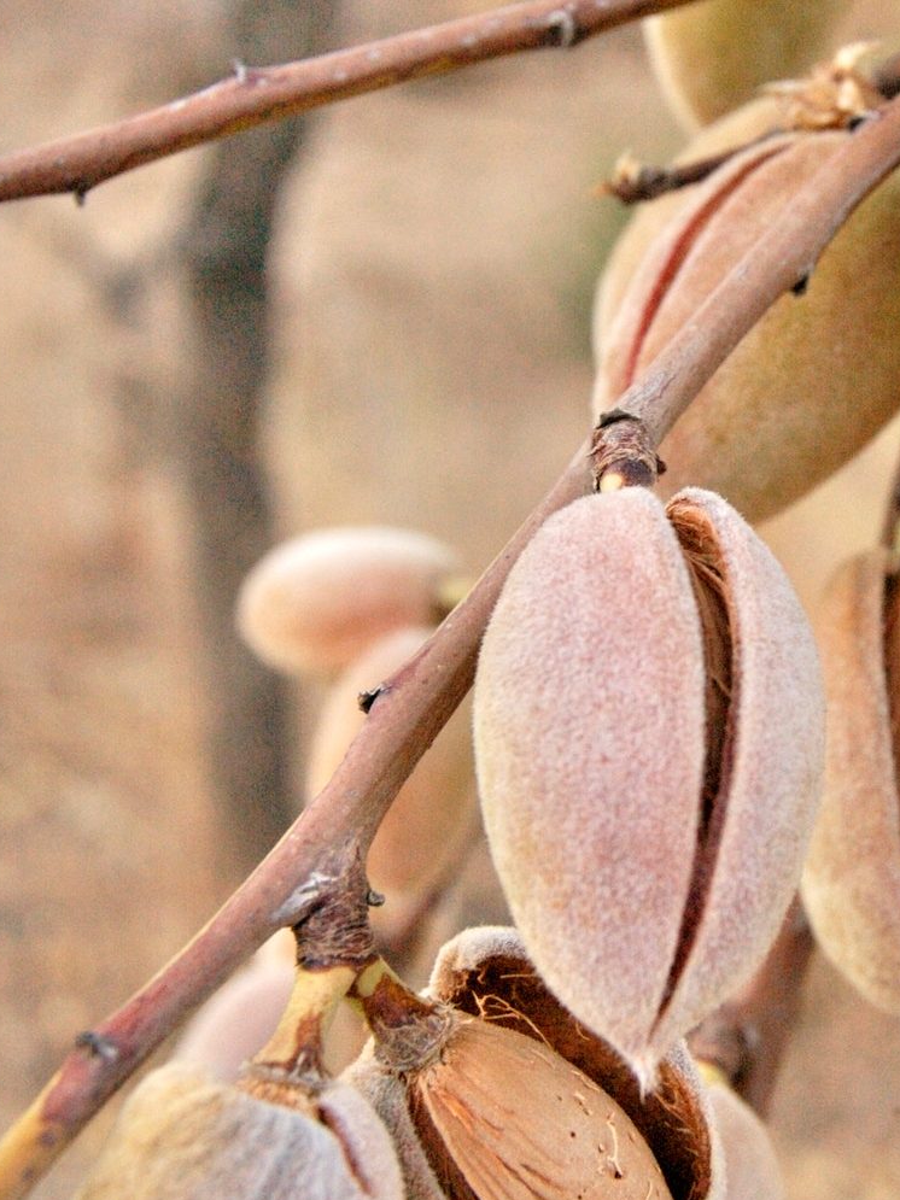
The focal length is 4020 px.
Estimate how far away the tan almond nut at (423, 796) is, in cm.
38.8
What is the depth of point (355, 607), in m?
0.442
